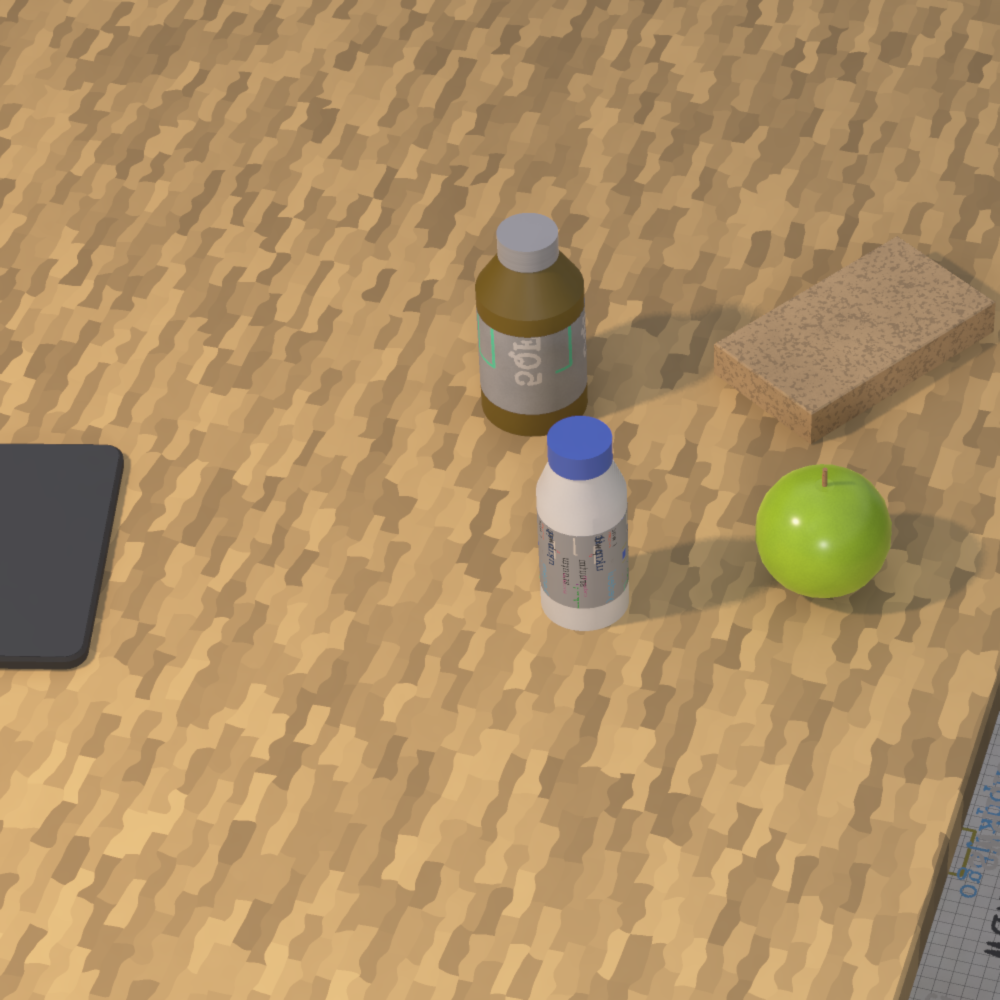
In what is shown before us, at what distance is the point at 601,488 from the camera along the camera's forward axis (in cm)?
175.8

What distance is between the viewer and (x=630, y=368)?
194.6 centimetres

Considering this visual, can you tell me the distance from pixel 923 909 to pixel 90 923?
0.367 meters

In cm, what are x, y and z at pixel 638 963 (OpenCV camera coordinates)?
(6.0, 20.1, 166.1)

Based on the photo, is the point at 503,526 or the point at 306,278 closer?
the point at 503,526

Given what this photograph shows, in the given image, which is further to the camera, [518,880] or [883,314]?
[883,314]

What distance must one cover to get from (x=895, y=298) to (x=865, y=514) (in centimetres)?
19.6

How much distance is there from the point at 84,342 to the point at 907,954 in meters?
0.577

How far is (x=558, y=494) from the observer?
176.0 cm

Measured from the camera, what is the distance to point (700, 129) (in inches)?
82.19

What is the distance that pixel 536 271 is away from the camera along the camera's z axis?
72.98 inches

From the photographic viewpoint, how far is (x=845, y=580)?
5.871 ft

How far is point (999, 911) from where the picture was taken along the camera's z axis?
2.743 meters

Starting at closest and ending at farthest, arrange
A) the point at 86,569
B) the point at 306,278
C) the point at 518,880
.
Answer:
the point at 518,880 → the point at 86,569 → the point at 306,278

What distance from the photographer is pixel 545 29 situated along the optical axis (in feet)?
7.087

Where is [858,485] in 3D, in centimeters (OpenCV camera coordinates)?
(16.8, -0.7, 179.4)

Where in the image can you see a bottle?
(582,527)

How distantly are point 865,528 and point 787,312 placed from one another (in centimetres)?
19.2
